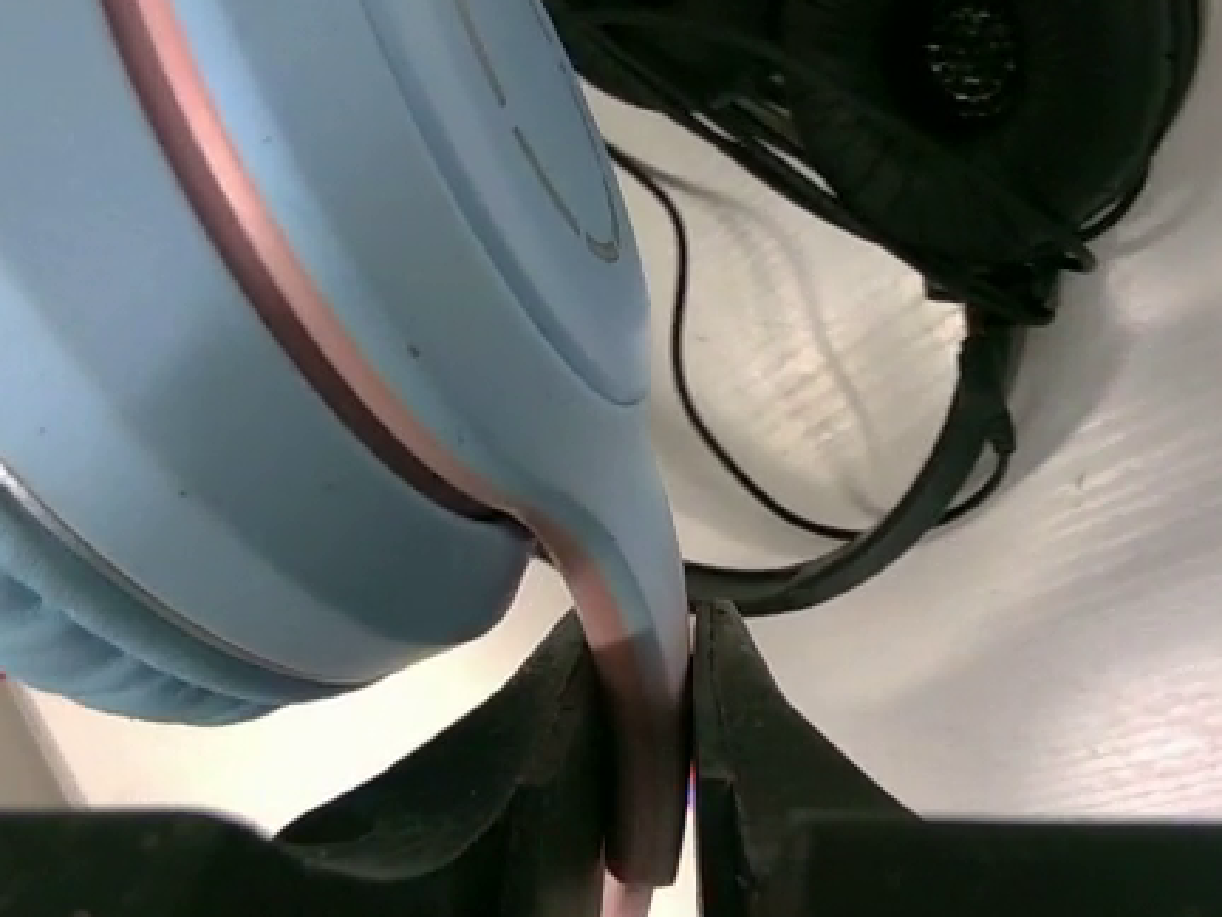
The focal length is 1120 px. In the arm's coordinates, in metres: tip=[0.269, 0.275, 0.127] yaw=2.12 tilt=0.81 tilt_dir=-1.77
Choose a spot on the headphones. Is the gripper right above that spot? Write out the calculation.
Headphones: pixel (210, 298)
Spot straight below the gripper: (942, 467)
Offset right in the image ≈ 0.015 m, ignoring height (the point only appears left of the landing spot because of the viewpoint)
Offset up in the image ≈ 0.055 m
Image right, in the arm's axes = (cos(yaw), sin(yaw)) = (cos(2.12), sin(2.12)) = (-0.522, 0.853)
Image up, in the arm's axes = (-sin(yaw), cos(yaw)) = (-0.853, -0.522)
Move = offset right × image right + offset up × image up = 0.015 × (-0.522, 0.853) + 0.055 × (-0.853, -0.522) = (-0.055, -0.016) m
Goal = tip + move = (0.269, 0.275) + (-0.055, -0.016) = (0.214, 0.259) m
Length of the move = √((-0.055)² + (-0.016)²) = 0.057 m
Lined up (within 0.02 m)? 0.057 ≥ 0.02, so no
